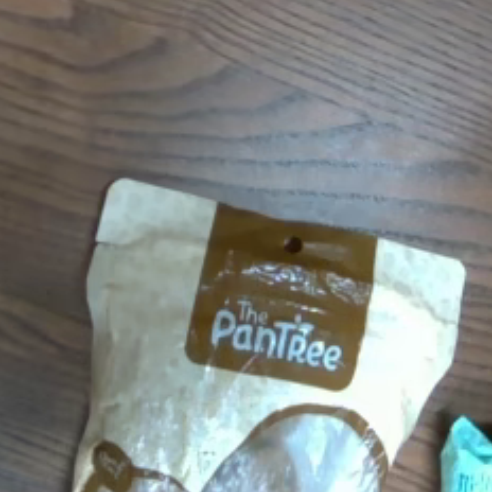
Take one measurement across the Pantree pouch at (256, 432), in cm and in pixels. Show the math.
Physical size ≈ 12.7 cm
Edge pixels: (92, 401), (392, 458)
Size in the image = √((392 − 92)² + (458 − 401)²) = 305 px
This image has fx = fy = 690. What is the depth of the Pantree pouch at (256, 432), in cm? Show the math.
Distance = focal length × physical size / size in the image = 690 × 12.7 / 305 = 28.7 cm
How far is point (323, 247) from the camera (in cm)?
28.4
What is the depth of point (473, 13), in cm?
30.2
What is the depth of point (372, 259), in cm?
28.7
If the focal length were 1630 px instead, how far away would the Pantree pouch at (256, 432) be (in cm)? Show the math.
Distance = focal length × physical size / size in the image = 1630 × 12.7 / 305 = 67.9 cm
